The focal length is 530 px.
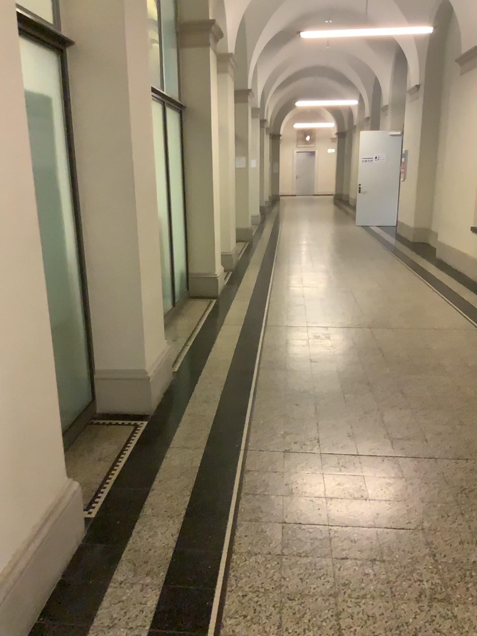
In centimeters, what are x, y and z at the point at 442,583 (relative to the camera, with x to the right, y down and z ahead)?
(76, 102, 198)

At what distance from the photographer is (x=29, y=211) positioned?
178cm

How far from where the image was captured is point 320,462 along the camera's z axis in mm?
2791

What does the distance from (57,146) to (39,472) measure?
172 cm

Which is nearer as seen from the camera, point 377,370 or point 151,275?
point 151,275

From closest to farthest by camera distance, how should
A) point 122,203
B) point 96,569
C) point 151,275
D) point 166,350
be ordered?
point 96,569 → point 122,203 → point 151,275 → point 166,350

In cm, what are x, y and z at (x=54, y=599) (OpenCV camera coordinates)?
(-66, 104, 192)

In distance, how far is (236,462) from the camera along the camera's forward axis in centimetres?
280

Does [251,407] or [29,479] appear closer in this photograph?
[29,479]

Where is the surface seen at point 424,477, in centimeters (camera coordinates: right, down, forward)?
(93, 83, 264)

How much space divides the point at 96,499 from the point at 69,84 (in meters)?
2.21

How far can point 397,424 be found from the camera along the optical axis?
3.19 m

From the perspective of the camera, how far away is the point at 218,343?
4.75m

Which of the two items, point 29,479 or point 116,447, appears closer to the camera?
point 29,479

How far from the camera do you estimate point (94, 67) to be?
293 cm

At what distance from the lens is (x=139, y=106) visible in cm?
298

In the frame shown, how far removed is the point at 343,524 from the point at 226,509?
1.71 ft

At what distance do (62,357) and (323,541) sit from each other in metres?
1.60

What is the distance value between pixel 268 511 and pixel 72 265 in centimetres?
166

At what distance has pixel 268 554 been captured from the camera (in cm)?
213

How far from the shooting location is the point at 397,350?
449 cm

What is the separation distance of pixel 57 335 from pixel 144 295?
632 mm

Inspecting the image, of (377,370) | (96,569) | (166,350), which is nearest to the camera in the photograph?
(96,569)
